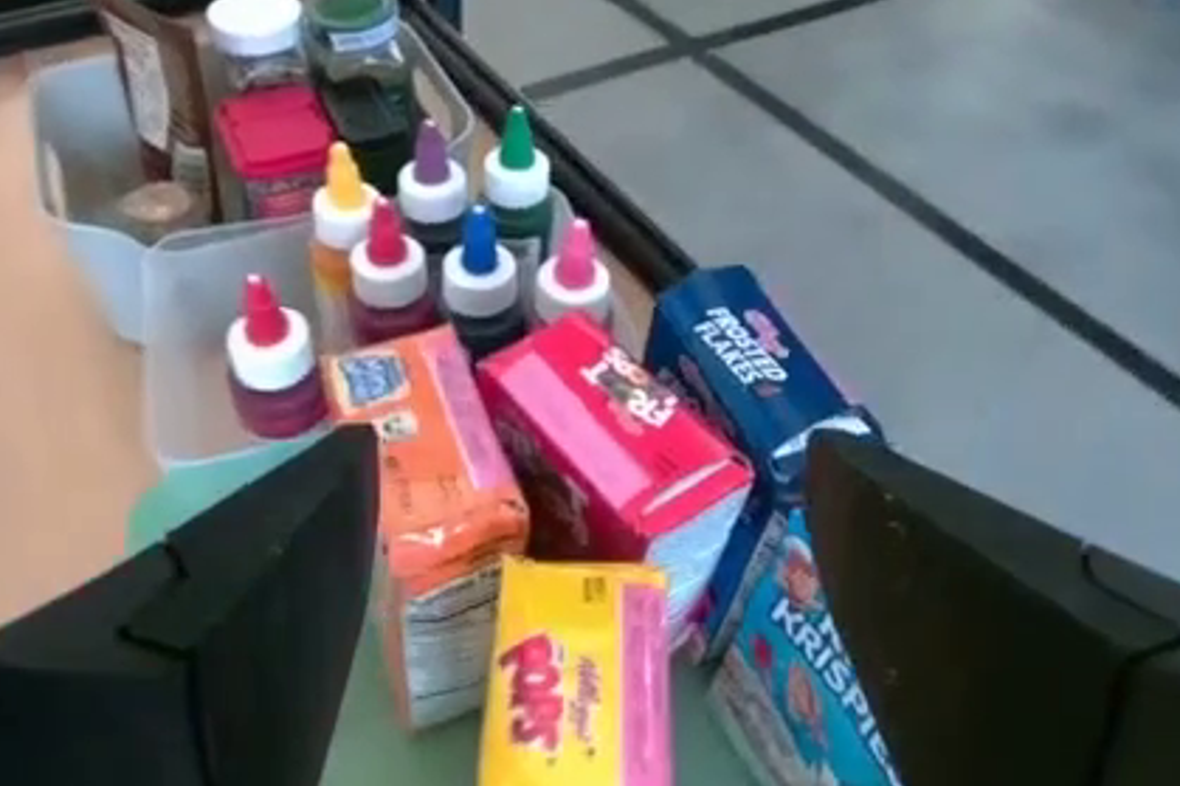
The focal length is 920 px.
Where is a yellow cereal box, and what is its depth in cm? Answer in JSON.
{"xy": [578, 753], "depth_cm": 18.9}
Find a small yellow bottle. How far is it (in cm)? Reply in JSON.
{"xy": [344, 195], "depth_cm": 35.4}
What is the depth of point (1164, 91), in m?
2.26
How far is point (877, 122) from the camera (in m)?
2.12
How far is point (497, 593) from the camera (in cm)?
24.7
